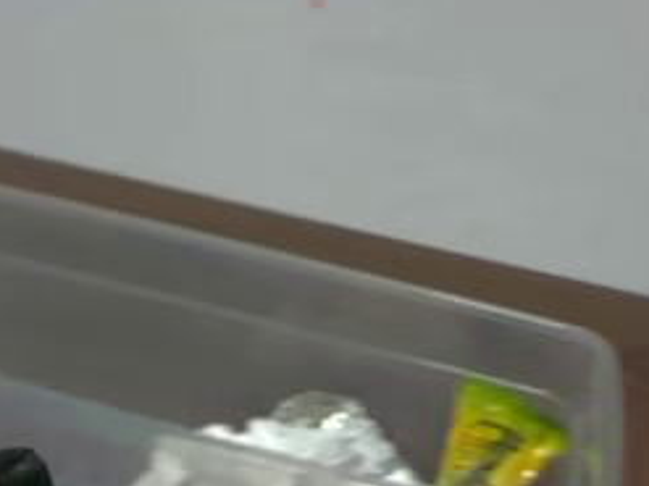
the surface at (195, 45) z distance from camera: 0.652 meters
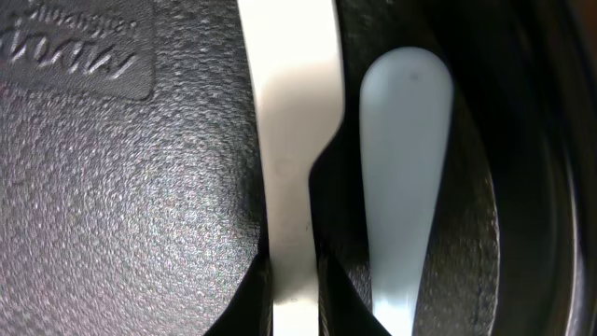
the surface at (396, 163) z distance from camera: 0.079 meters
